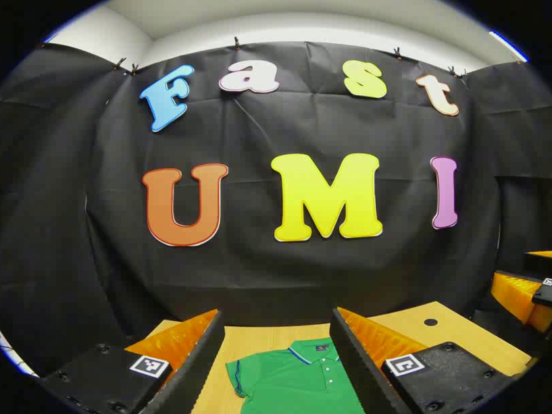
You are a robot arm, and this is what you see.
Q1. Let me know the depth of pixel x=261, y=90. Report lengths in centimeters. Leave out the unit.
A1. 66.4

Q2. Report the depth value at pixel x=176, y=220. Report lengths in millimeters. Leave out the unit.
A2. 657

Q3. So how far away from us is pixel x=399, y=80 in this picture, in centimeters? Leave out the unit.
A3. 65.6

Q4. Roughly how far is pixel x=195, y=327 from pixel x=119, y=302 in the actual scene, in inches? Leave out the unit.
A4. 32.0

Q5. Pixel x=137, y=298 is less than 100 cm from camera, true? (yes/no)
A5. Yes

